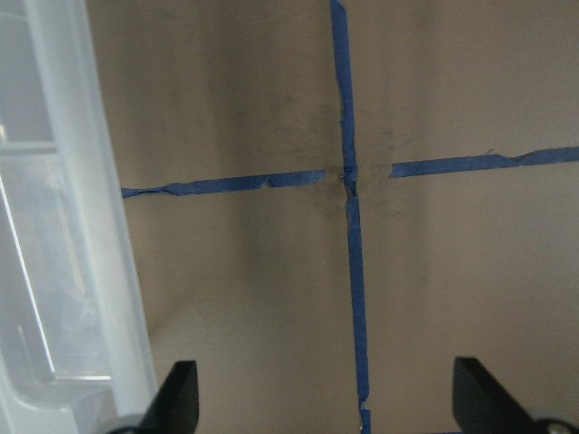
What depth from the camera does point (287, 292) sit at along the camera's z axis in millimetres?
326

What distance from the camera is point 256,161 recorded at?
29.5cm

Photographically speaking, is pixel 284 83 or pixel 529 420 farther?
pixel 284 83

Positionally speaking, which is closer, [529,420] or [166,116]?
[529,420]

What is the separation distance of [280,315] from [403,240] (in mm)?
112

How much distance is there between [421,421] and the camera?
0.359 meters

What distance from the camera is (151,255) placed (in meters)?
0.320

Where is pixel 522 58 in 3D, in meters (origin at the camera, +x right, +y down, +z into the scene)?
(0.147, -0.101, 0.269)

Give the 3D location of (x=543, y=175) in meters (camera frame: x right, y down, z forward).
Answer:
(0.173, -0.027, 0.291)

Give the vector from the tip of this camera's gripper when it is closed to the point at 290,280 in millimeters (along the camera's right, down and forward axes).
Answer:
(-14, -9, 163)

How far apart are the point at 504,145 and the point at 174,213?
0.783 ft

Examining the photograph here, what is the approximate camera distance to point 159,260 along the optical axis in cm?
32.1

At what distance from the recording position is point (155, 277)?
32.5 centimetres

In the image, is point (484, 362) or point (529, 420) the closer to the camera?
point (529, 420)

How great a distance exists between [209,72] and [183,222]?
0.109 metres

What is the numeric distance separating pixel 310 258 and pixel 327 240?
1.8 centimetres

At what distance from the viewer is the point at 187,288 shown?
32.8cm

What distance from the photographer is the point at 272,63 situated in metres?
0.275

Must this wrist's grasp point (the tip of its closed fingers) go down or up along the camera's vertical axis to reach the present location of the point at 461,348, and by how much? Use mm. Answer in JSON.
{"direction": "down", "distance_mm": 48}

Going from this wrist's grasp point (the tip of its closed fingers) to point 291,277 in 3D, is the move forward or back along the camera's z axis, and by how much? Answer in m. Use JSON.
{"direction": "forward", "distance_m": 0.162}

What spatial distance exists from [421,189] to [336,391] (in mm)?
184

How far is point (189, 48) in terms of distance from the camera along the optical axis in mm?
274

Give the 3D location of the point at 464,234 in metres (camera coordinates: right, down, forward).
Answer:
(0.124, 0.015, 0.306)

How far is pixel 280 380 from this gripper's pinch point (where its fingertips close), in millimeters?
208

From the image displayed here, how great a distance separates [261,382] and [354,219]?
162mm
